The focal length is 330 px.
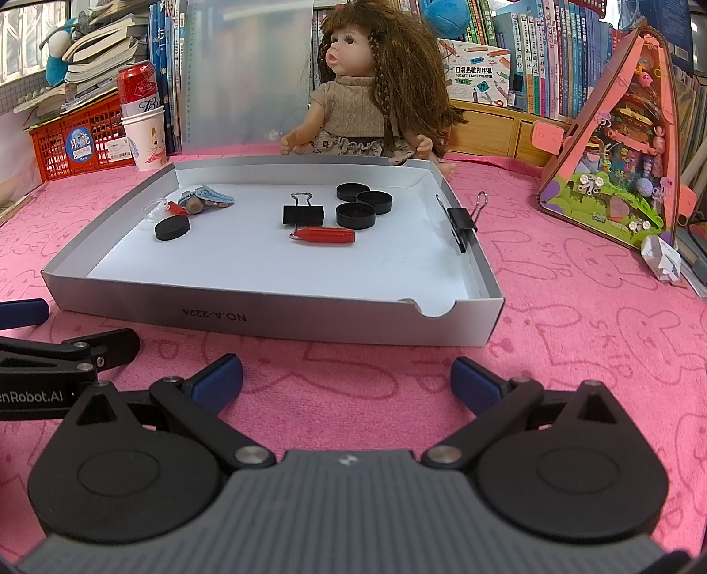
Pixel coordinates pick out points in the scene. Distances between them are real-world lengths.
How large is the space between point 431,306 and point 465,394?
7.8cm

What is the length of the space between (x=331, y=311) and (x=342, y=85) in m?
0.33

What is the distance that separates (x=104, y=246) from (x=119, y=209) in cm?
4.1

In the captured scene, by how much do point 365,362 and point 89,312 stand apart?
19.1 cm

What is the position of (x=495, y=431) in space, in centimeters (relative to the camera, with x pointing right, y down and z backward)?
(3.2, 3.3, -6.3)

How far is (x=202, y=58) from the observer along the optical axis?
1.345 ft

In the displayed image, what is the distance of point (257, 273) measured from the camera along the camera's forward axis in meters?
0.22

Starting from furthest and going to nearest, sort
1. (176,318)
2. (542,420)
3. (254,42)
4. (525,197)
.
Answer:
1. (254,42)
2. (525,197)
3. (176,318)
4. (542,420)

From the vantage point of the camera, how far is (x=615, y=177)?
0.847 ft

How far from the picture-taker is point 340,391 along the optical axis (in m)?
0.15

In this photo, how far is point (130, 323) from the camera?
174 mm

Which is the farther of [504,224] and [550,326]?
[504,224]

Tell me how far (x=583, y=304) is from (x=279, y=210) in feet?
0.88

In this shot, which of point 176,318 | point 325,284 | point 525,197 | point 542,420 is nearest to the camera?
point 542,420

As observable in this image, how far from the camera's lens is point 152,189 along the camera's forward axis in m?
0.30

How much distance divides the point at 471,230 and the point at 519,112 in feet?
1.15

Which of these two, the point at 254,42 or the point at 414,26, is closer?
the point at 414,26

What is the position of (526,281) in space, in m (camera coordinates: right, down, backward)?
(0.132, 0.000, -0.221)

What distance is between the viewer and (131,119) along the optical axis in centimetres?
38.2

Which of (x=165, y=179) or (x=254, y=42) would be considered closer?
(x=165, y=179)

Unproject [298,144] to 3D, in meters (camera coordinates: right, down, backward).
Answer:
(-0.062, -0.166, -0.373)

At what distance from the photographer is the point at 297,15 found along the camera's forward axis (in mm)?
374

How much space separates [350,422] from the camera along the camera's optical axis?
137 millimetres
